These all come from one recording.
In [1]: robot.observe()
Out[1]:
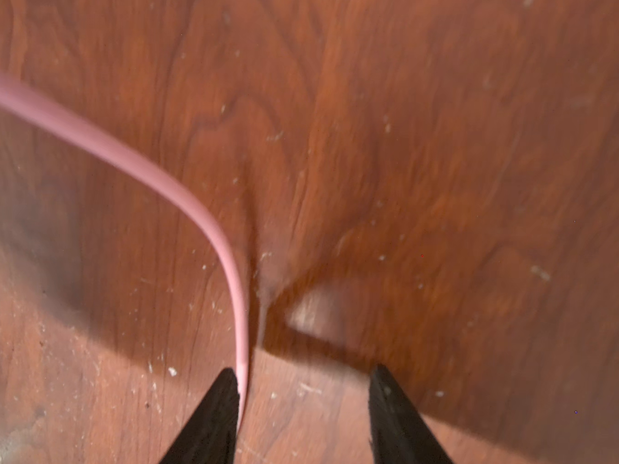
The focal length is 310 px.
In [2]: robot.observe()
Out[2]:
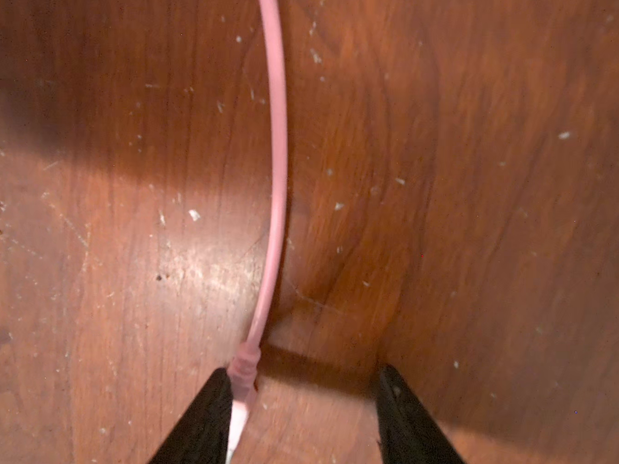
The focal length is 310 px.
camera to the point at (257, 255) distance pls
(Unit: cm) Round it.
10 cm
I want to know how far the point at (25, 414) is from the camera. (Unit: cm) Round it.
14 cm
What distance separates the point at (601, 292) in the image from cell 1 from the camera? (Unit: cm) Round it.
8 cm
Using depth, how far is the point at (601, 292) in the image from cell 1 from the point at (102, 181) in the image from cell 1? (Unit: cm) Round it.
15 cm
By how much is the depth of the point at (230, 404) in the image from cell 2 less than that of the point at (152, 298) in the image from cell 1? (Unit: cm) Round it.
3 cm
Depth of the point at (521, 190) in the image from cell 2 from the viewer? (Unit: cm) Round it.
8 cm
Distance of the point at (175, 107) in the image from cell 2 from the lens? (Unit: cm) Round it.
9 cm
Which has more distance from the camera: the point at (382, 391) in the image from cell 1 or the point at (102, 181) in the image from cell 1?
the point at (102, 181) in the image from cell 1
